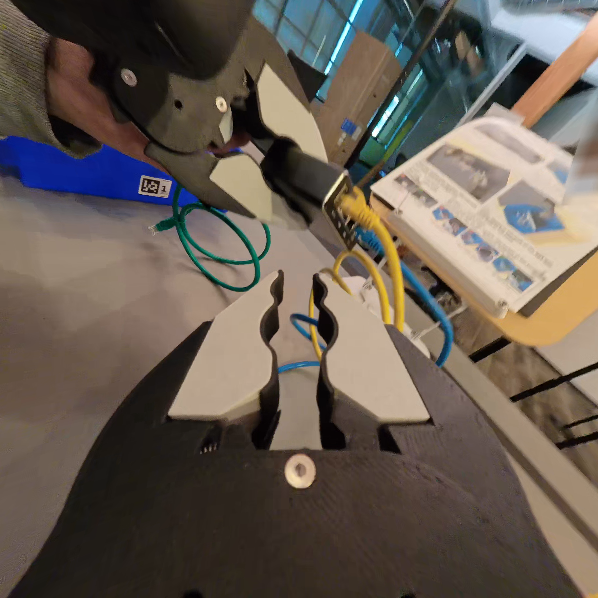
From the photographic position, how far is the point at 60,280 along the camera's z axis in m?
0.238

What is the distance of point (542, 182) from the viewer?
397 millimetres

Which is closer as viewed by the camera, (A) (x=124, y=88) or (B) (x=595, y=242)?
(A) (x=124, y=88)

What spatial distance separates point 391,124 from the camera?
16.083 ft

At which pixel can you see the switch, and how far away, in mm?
[307,181], 160 mm

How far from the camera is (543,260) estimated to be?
35.6 cm

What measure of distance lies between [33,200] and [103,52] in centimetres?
27.6

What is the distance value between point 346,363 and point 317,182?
0.397 feet

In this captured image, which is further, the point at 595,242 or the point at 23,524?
the point at 595,242

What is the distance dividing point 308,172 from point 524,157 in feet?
1.585

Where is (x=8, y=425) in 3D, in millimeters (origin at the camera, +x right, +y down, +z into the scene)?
(-186, 81, 161)

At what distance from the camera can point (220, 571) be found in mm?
38

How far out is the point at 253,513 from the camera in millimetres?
44

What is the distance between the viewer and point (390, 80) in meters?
3.294

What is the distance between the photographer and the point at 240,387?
7.0 centimetres

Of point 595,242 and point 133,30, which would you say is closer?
point 133,30

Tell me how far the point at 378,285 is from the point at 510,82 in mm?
4805

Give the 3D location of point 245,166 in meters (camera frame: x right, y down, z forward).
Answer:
(-0.035, -0.086, 0.162)

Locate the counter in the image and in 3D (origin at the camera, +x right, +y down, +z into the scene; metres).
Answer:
[81,291], at (-0.209, -0.007, 0.241)

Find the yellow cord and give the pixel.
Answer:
(359, 207)
